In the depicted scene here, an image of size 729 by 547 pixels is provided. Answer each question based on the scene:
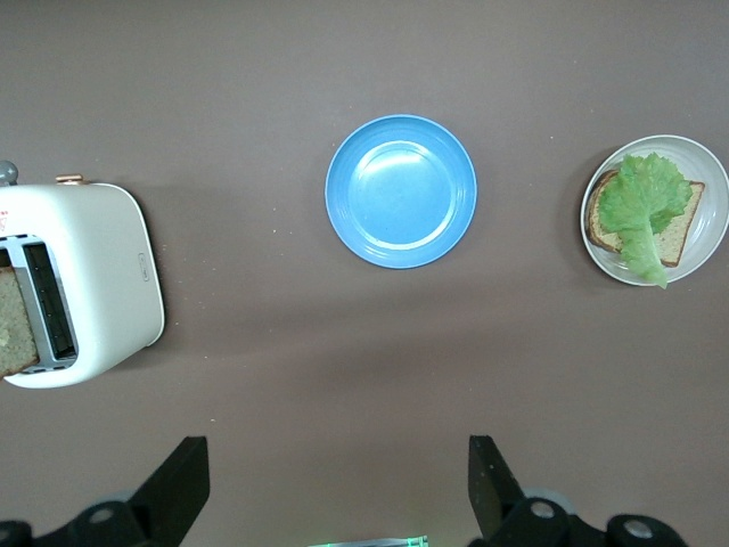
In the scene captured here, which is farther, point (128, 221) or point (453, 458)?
point (453, 458)

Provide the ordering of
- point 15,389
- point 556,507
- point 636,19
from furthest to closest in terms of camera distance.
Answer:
point 15,389
point 636,19
point 556,507

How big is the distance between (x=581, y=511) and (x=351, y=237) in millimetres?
561

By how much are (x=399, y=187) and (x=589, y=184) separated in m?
0.249

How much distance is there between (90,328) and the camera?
0.476 m

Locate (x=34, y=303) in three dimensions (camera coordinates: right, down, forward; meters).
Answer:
(-0.360, 0.027, 0.473)

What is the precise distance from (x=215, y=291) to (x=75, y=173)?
24.5cm

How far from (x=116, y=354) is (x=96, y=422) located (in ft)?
0.774

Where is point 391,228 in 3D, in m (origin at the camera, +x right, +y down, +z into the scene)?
(0.032, -0.068, 0.604)

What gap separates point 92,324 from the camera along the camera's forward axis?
1.566 feet

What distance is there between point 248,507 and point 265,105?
23.85 inches

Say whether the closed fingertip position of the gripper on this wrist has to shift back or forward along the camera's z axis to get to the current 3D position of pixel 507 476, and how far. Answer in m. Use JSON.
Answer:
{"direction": "back", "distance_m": 0.043}

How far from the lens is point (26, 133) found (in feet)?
1.936

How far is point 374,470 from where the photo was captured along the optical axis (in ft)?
2.231

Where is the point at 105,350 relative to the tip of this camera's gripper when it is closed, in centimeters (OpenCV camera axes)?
(-28.5, 1.8, 32.8)

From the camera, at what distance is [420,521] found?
0.696 meters

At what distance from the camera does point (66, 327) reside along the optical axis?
1.673ft

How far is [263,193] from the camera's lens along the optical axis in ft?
1.978

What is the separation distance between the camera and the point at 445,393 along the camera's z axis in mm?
654

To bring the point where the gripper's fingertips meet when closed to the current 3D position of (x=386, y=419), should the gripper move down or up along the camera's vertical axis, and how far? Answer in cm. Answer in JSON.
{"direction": "down", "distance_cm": 15.0}

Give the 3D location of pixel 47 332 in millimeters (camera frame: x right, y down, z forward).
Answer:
(-352, 59, 480)

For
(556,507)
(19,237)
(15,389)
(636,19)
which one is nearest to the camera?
(556,507)

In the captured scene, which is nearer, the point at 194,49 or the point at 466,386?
the point at 194,49

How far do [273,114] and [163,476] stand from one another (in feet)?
1.771

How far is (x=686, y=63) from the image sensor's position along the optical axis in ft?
1.852

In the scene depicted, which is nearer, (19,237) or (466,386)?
(19,237)

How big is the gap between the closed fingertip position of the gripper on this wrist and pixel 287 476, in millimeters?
587
